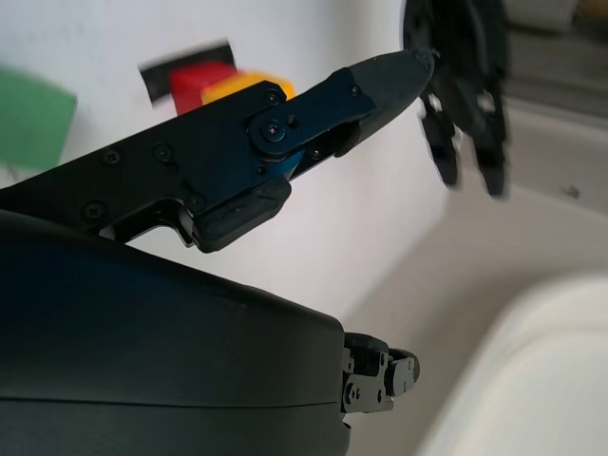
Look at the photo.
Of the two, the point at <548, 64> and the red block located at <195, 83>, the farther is the point at <548, 64>.
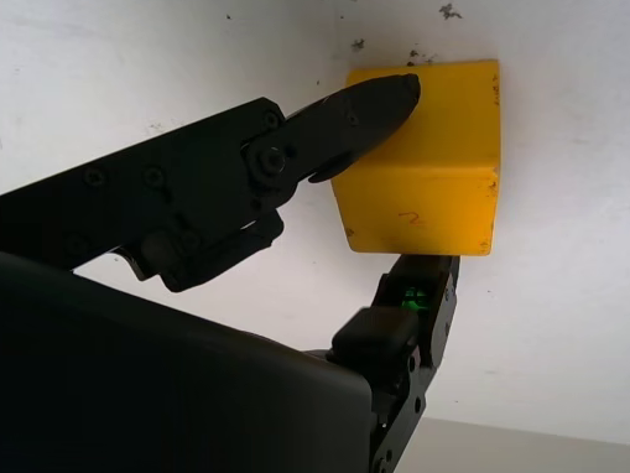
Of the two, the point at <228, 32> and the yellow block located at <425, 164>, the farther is the point at <228, 32>.
